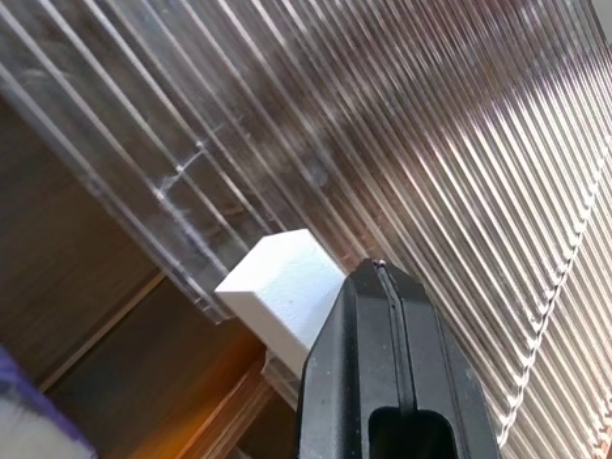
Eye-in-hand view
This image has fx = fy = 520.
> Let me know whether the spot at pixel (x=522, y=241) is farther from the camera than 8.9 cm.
yep
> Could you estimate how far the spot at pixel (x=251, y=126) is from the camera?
approx. 12.6 cm
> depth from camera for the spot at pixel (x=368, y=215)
approx. 14.2 cm
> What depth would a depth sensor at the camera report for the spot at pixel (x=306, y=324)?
approx. 8.9 cm
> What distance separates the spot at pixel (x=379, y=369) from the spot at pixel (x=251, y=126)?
approx. 7.4 cm
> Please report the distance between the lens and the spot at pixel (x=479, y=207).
approx. 17.4 cm
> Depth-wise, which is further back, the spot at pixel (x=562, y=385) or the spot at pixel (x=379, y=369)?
the spot at pixel (x=562, y=385)
